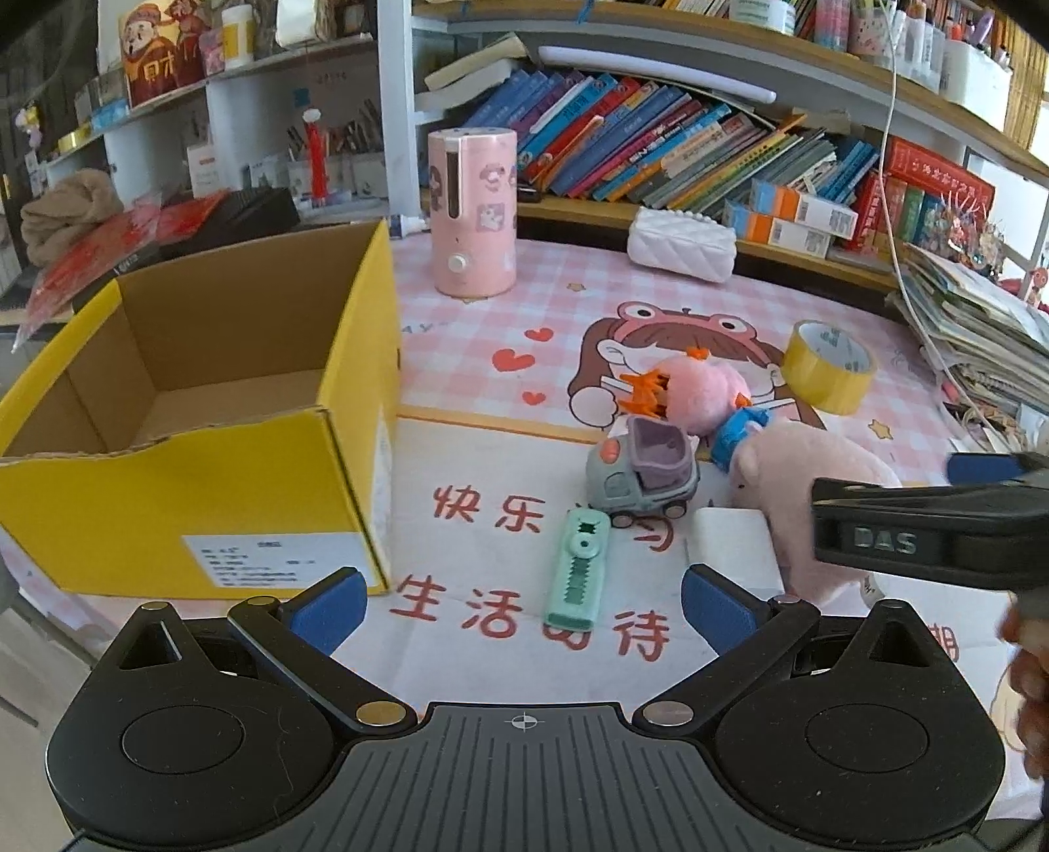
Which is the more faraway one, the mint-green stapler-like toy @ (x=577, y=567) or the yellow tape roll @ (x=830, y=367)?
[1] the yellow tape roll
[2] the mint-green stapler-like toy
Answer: [1] the yellow tape roll
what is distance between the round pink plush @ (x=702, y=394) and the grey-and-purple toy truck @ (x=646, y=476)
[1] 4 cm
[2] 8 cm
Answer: [2] 8 cm
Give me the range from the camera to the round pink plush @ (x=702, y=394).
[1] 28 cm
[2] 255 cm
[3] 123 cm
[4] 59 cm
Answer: [1] 28 cm
